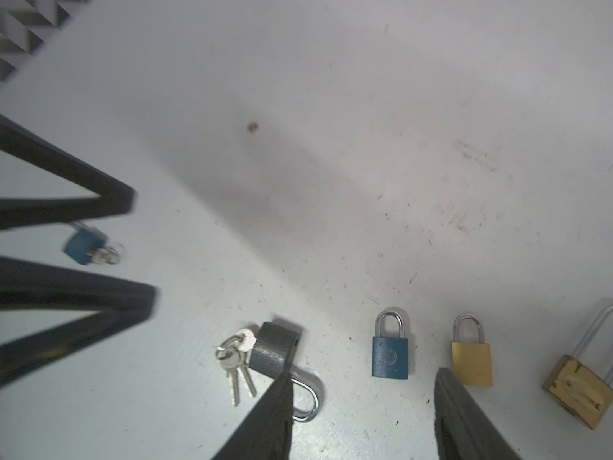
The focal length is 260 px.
**Work out whether pixel column 400, row 375 or pixel column 485, row 176 is the more distant one.
A. pixel column 485, row 176 B. pixel column 400, row 375**
A. pixel column 485, row 176

**Compare the depth of pixel column 204, row 392 and the small brass padlock at column 471, row 364. Which is farther?
A. pixel column 204, row 392 B. the small brass padlock at column 471, row 364**
A. pixel column 204, row 392

**Tell me how far into the scene the blue padlock at column 390, row 355 sits, measured from the camera.
A. 0.111 m B. 0.159 m C. 0.226 m**
B. 0.159 m

**Depth comparison between pixel column 538, row 59 and pixel column 497, row 349: which is farther?
A. pixel column 497, row 349 B. pixel column 538, row 59**
B. pixel column 538, row 59

**How far is pixel column 522, row 25 from where the picture was taken?
A. 0.208 m B. 0.330 m**
A. 0.208 m

**Estimate the distance from the camera to pixel column 307, row 338.
A. 0.285 m B. 0.427 m C. 0.191 m D. 0.639 m**
C. 0.191 m

**How far from the small brass padlock at column 471, row 364 is the blue padlock at column 390, row 355?
A. 0.013 m B. 0.050 m C. 0.026 m D. 0.007 m**
B. 0.050 m

